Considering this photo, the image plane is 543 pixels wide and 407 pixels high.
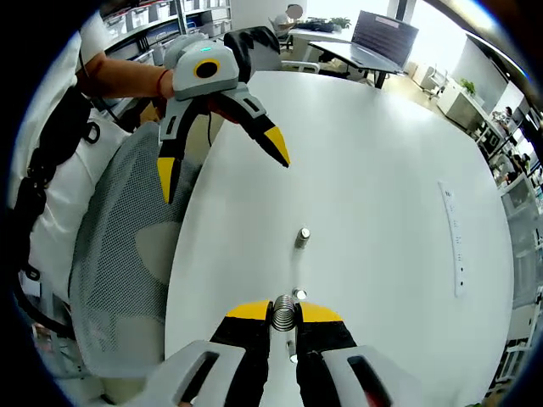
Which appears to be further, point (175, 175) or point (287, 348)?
point (287, 348)

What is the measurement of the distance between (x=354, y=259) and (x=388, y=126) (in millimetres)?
399

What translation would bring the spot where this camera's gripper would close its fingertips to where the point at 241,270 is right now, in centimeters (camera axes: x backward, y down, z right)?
(-13.4, 1.9, -6.2)

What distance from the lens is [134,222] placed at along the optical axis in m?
0.235

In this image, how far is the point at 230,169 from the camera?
12.98 inches

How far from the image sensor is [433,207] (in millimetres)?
302

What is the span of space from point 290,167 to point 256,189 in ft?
0.257

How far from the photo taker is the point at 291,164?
13.10 inches

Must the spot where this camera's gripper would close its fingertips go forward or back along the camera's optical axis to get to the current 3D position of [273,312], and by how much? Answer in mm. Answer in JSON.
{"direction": "back", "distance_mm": 28}

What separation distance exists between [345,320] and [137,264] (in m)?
0.355

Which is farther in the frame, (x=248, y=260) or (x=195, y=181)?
(x=195, y=181)

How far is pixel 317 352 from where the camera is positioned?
2.26 inches

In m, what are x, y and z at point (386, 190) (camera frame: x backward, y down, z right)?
(-0.314, -0.055, 0.214)

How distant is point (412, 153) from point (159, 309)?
67.4 cm

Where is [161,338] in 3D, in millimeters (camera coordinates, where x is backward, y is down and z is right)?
(-216, 218, -213)

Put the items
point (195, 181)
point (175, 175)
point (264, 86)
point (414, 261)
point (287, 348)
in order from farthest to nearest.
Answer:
point (264, 86), point (195, 181), point (414, 261), point (287, 348), point (175, 175)

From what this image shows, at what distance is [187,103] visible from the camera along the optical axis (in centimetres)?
15.8

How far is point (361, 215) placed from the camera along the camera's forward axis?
0.964 ft

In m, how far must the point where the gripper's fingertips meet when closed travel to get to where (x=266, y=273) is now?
0.137

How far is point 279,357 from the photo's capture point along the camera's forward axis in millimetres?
208

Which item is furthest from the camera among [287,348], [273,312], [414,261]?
[414,261]

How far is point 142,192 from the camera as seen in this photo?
24.9 cm

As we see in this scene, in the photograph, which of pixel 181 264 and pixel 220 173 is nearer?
pixel 181 264

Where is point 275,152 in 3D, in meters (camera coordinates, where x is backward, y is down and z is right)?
(-0.196, -0.075, -0.005)

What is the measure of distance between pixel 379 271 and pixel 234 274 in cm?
23.4

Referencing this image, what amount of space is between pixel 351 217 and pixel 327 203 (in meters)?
0.049

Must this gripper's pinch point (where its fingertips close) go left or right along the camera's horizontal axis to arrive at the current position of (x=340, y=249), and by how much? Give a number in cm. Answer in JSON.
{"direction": "right", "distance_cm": 9.2}
